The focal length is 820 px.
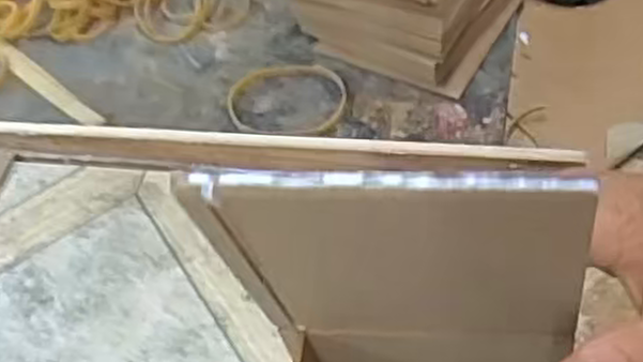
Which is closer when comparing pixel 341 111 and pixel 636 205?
pixel 636 205

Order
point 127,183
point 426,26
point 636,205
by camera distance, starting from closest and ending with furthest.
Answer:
point 636,205
point 426,26
point 127,183

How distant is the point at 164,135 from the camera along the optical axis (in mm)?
494

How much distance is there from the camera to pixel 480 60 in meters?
0.50

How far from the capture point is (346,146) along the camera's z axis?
46.2 centimetres

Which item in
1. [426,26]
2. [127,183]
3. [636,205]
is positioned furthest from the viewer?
[127,183]

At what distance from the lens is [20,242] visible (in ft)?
1.63

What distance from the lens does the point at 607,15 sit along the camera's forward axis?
1.718 ft

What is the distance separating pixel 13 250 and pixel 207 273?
4.55 inches

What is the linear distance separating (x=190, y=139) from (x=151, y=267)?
0.08 m

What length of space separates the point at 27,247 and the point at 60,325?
0.188 feet

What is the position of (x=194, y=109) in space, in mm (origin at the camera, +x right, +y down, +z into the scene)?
(-77, -45, 524)

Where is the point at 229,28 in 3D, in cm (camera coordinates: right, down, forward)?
(-6.1, -10.3, 56.0)

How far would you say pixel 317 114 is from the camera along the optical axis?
506 millimetres

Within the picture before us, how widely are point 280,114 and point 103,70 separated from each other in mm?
131

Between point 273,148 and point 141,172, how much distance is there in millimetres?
86

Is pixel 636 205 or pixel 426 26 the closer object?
pixel 636 205

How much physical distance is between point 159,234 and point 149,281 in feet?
0.10

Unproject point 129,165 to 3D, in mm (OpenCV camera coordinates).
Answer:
(-112, -10, 511)

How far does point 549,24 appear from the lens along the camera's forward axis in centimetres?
52.6

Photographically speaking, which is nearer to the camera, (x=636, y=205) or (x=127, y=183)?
(x=636, y=205)

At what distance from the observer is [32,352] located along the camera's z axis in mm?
454

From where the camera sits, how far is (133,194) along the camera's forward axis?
50.2cm
